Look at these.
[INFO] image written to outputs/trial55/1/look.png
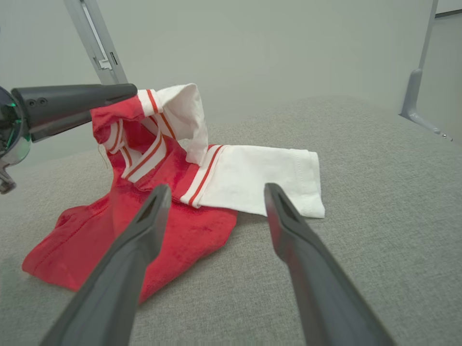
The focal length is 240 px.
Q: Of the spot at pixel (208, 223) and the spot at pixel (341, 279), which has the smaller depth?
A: the spot at pixel (341, 279)
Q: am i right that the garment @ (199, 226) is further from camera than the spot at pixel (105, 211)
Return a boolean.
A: false
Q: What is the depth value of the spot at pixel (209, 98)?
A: roughly 30.2 inches
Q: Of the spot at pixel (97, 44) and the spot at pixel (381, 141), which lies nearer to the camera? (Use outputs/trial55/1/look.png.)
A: the spot at pixel (381, 141)
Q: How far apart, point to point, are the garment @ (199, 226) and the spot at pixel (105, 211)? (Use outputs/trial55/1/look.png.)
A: roughly 4.9 inches
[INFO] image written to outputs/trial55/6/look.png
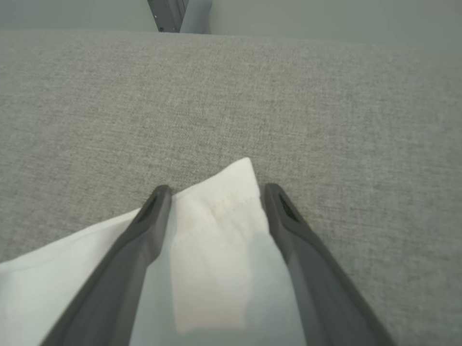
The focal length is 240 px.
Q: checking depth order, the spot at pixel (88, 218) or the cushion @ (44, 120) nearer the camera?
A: the spot at pixel (88, 218)
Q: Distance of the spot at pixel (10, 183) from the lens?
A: roughly 4.6 inches
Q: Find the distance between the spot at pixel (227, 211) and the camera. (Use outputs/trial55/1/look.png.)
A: roughly 8.6 inches
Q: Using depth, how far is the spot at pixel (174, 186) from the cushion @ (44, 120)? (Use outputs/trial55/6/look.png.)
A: roughly 3.8 inches
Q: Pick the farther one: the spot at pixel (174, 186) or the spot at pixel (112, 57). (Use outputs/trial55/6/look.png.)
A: the spot at pixel (112, 57)
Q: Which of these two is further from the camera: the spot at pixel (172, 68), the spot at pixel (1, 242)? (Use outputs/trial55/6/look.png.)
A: the spot at pixel (172, 68)
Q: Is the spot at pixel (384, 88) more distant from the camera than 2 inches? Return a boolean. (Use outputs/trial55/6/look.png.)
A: true
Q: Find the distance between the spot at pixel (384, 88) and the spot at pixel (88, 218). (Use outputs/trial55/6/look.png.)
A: roughly 7.0 inches
